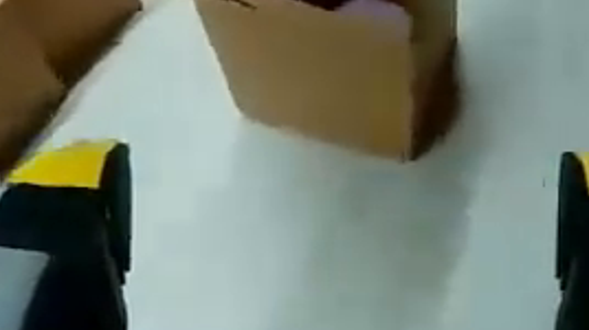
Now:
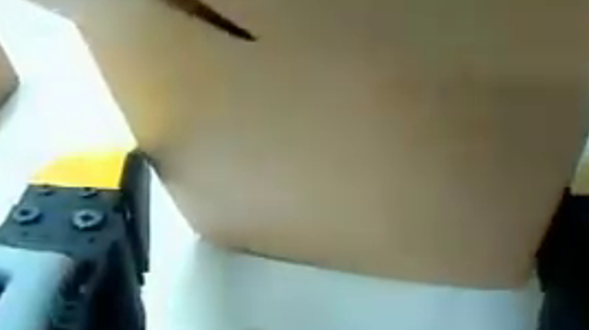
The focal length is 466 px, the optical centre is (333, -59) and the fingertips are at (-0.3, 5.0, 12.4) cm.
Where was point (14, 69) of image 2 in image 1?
out of view
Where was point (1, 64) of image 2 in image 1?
out of view
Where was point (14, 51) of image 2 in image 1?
out of view
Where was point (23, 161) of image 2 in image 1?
[140, 57]
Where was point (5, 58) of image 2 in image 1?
out of view
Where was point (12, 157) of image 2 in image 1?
[130, 55]
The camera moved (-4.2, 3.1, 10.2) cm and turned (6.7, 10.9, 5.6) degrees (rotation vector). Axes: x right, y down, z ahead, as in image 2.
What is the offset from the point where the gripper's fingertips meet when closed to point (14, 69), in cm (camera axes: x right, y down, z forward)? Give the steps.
Same point in image 1: out of view, so can't triangulate
Depth ≈ 19.2 cm
Right of the camera ≈ -16.4 cm
Down from the camera ≈ 6.5 cm
Offset = (right, down, depth) - fingertips = (-16.4, 6.5, 19.2) - (-0.3, 5.0, 12.4) = (-16.1, 1.5, 6.8) cm
Would the fingertips close on that exact spot? no
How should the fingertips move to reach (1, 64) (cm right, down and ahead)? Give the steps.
Same point in image 1: out of view, so can't triangulate
Depth ≈ 18.4 cm
Right of the camera ≈ -16.7 cm
Down from the camera ≈ 6.2 cm
Offset = (right, down, depth) - fingertips = (-16.7, 6.2, 18.4) - (-0.3, 5.0, 12.4) = (-16.4, 1.2, 6.0) cm
Would the fingertips close on that exact spot? no
